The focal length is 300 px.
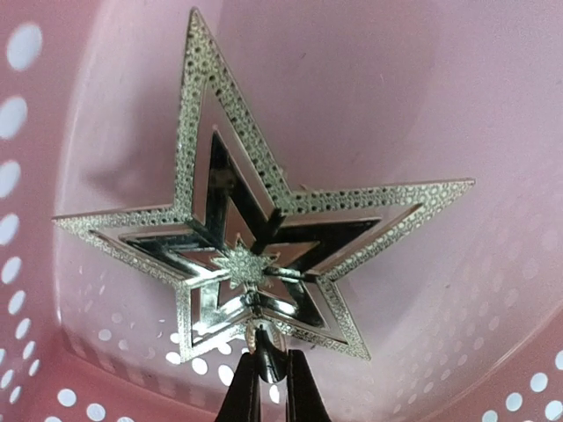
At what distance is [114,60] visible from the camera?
0.06 meters

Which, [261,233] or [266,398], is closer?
[261,233]

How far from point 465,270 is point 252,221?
67 mm

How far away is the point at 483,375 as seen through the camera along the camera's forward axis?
0.11 m

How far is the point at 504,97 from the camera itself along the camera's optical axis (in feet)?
0.19

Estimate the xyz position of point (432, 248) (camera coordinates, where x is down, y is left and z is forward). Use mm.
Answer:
(10, -44, 77)

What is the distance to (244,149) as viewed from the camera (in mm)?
72

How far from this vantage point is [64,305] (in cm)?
9.9

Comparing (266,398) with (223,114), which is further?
(266,398)

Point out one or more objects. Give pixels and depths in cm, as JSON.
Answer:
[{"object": "basket", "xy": [493, 264], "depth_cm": 7.9}]

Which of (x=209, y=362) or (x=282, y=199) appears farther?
(x=209, y=362)

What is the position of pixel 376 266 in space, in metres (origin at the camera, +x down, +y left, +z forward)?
(0.016, -0.029, 0.082)

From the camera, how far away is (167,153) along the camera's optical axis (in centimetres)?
7.1

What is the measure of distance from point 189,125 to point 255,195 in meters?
0.02

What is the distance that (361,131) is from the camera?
0.07 m

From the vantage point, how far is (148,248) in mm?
82

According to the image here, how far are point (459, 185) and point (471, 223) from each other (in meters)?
0.01
